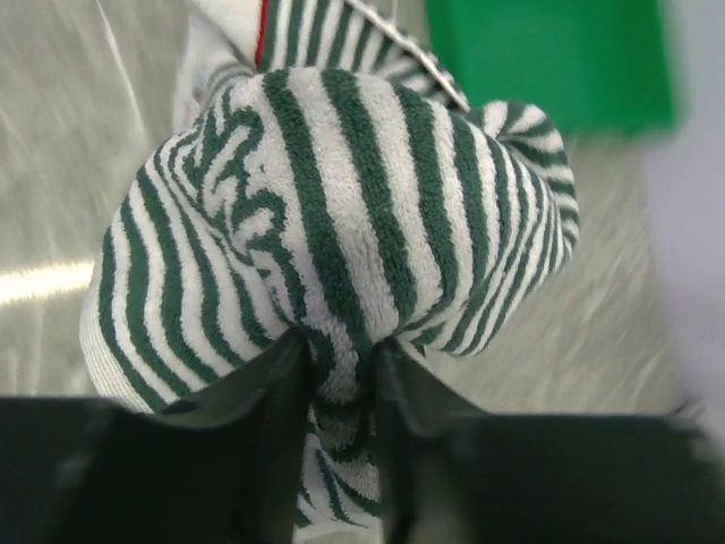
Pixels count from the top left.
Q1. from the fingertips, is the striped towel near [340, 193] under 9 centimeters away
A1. Yes

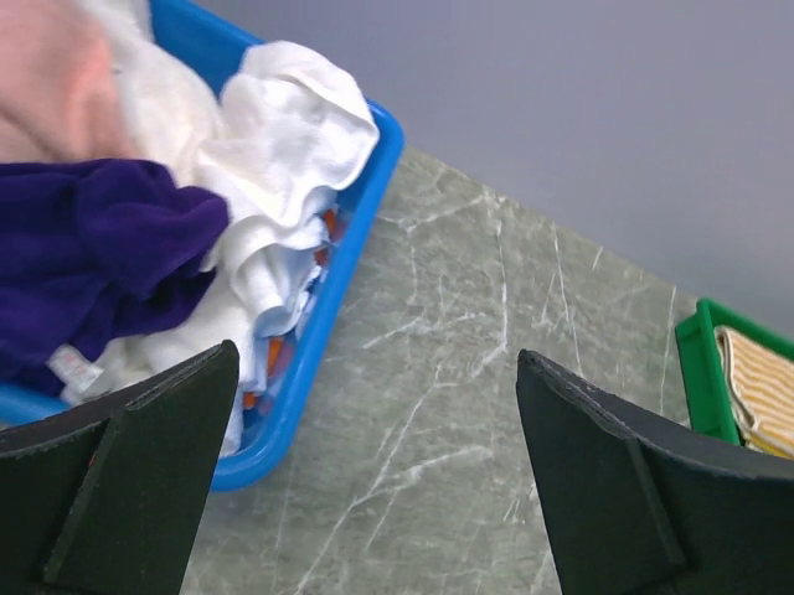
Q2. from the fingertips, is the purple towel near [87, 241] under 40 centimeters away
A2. Yes

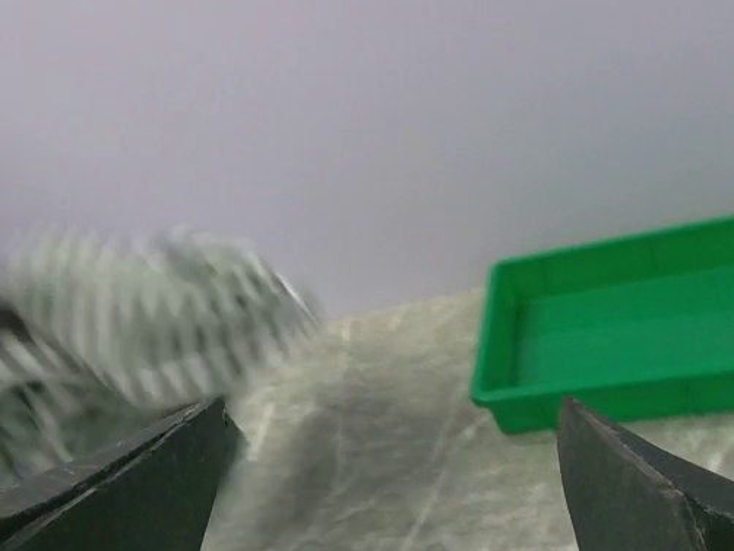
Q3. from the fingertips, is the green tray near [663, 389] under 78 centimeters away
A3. Yes

